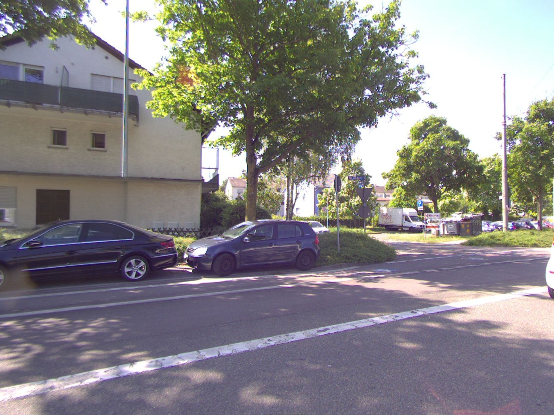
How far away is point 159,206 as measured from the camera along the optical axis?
59.3 feet

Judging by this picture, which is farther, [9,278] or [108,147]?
[108,147]

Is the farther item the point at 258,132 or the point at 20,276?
the point at 258,132

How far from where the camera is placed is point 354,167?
148 ft

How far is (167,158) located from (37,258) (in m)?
11.1

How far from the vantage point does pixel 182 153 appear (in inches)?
727

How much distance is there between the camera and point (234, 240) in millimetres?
9570

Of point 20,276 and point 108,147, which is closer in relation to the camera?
point 20,276

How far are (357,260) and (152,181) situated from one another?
37.8 ft

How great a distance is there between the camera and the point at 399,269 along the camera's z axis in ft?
31.6

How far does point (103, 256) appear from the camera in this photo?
8246 mm

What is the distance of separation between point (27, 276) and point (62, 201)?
1044 centimetres

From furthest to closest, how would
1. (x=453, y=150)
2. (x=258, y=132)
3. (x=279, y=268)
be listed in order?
(x=453, y=150) → (x=258, y=132) → (x=279, y=268)

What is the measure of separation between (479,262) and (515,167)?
16.3 metres

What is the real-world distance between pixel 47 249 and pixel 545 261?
983 centimetres

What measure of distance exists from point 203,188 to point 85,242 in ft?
47.5

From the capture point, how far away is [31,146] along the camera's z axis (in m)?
16.3

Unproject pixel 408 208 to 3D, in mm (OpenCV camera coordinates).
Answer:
(17433, 167, 44023)

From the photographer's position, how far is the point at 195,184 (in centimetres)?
1866

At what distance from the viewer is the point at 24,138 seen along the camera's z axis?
53.4 feet

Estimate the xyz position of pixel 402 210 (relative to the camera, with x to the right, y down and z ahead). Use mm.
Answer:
(16671, 438, 44367)

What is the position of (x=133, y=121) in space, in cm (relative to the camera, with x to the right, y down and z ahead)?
(-711, -411, 1750)

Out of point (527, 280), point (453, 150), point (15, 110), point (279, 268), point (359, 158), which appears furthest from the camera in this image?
point (359, 158)
